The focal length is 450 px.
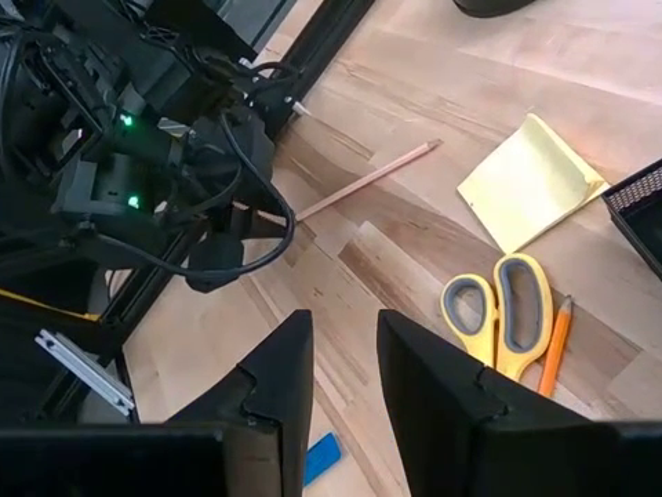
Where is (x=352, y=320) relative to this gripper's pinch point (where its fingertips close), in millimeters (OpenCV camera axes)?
(13, 43, 273)

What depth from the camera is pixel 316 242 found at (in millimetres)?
448

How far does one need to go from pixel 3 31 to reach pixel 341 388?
1.151 ft

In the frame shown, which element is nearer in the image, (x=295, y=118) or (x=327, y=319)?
(x=327, y=319)

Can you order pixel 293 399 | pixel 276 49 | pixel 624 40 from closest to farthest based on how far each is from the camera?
pixel 293 399 < pixel 624 40 < pixel 276 49

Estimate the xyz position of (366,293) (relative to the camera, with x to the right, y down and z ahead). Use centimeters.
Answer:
(3.0, 3.8, 38.5)

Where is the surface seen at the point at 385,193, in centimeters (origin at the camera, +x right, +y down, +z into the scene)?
(4.9, -5.0, 41.3)

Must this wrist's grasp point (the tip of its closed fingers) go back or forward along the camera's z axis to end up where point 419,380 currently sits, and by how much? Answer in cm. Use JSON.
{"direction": "back", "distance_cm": 3.2}

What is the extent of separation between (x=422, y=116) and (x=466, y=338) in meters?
0.218

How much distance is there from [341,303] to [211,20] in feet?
2.115

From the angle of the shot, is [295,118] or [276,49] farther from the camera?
[276,49]

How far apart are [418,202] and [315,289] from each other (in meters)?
0.125

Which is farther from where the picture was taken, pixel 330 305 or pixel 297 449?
pixel 330 305

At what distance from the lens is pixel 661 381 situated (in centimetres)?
24.1

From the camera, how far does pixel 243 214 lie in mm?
382

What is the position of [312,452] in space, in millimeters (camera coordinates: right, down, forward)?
(-15, 161, 353)

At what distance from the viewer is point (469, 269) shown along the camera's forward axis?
0.333 metres

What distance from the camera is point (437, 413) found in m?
0.070

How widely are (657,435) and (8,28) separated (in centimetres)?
38.1

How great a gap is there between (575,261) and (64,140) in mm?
353

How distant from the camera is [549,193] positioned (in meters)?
0.313

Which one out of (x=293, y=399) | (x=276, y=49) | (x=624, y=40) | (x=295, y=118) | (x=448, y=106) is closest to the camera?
(x=293, y=399)

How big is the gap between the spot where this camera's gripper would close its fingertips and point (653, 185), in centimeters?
24.2

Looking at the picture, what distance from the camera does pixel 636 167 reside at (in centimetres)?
28.9

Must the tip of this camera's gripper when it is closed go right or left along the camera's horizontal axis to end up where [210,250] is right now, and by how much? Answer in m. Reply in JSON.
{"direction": "left", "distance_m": 0.109}

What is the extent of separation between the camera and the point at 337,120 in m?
0.502

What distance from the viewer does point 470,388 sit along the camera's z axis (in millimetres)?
68
